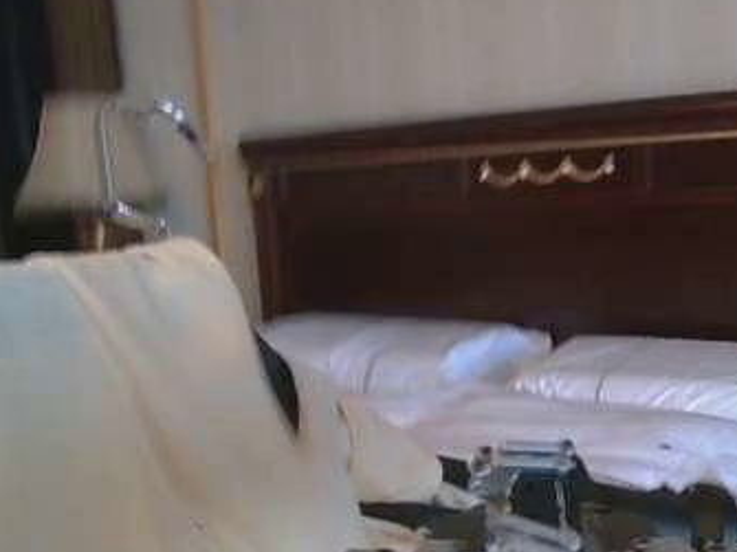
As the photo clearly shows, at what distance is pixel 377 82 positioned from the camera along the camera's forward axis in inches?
92.82

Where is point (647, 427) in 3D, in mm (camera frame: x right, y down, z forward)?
(388, 211, 1157)

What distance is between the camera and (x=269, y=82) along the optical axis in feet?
8.51

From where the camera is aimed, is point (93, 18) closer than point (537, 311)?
No

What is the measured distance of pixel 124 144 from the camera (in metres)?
2.74

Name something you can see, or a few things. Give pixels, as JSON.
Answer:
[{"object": "clothes", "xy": [27, 456]}]

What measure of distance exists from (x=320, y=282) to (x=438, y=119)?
600mm

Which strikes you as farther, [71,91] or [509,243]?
[71,91]

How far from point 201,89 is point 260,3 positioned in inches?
13.53

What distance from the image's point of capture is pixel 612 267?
1.95 meters

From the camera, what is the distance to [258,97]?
2.63 meters

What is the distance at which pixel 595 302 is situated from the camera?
1.98 metres

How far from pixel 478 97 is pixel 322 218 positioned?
57.0cm

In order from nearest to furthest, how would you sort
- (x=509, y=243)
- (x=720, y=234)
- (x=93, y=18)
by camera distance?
(x=720, y=234) < (x=509, y=243) < (x=93, y=18)

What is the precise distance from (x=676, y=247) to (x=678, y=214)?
73mm

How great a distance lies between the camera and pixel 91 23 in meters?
3.02

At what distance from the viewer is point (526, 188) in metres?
2.06

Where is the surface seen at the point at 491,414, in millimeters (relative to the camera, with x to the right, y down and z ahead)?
(191, 214, 1317)
